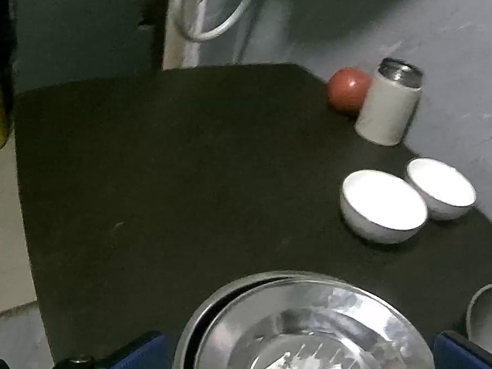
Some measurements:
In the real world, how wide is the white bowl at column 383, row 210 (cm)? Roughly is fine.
8 cm

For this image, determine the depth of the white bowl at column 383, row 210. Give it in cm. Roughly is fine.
38 cm

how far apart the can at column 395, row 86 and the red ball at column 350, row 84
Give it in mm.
78 mm

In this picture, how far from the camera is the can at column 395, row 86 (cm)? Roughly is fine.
48 cm

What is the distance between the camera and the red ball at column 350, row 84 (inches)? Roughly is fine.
21 in

